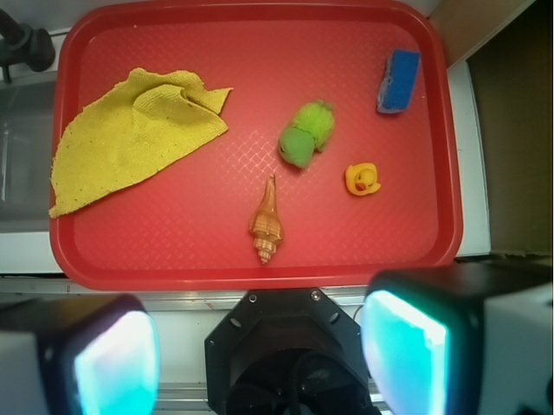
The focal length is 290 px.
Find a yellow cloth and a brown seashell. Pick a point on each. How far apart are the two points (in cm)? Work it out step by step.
Yellow cloth: at (131, 133), depth ≈ 28.2 cm
Brown seashell: at (266, 223), depth ≈ 26.0 cm
Offset in the image plane ≈ 16.2 cm
Depth offset = 28.2 - 26.0 = 2.2 cm
Distance = √(offset in the image plane² + depth offset²) = √(16.2² + 2.2²) = 16.3 cm
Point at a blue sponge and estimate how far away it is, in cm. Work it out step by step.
Position in the image: (398, 79)
Edge pixels: (384, 78), (414, 86)
Apparent size = √((414 - 384)² + (86 - 78)²) = 31 px
Actual size ≈ 3.1 cm
Distance from the camera = focal length · actual size / apparent size = 290 · 3.1 / 31 = 29.0 cm
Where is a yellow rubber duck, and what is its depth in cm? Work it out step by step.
Position in the image: (363, 181)
Edge pixels: (346, 183), (378, 176)
Apparent size = √((378 - 346)² + (183 - 176)²) = 33 px
Actual size ≈ 3.1 cm
Distance from the camera = focal length · actual size / apparent size = 290 · 3.1 / 33 = 27.2 cm
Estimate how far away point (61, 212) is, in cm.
27.3
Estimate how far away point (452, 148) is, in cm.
27.8
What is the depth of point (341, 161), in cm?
28.9
